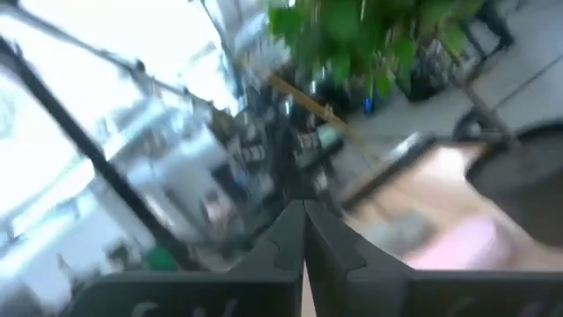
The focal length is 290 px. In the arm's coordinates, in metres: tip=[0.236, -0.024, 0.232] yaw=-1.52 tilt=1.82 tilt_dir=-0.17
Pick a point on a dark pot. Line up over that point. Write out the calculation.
Dark pot: at (515, 176)
Going straight down, the gripper lands: below the image
Error right in the image ≈ 0.188 m
Error up in the image ≈ 0.200 m
Image right, in the arm's axes = (cos(yaw), sin(yaw)) = (cos(-1.52), sin(-1.52)) = (0.051, -0.999)
Image up, in the arm's axes = (-sin(yaw), cos(yaw)) = (0.999, 0.051)
Move = error right × image right + error up × image up = 0.188 × (0.051, -0.999) + 0.200 × (0.999, 0.051) = (0.209, -0.178) m
Goal = tip + move = (0.236, -0.024) + (0.209, -0.178) = (0.445, -0.202) m
Distance to move = √(0.209² + (-0.178)²) = 0.275 m
Already lined up (within 0.02 m)? 0.275 ≥ 0.02, so no
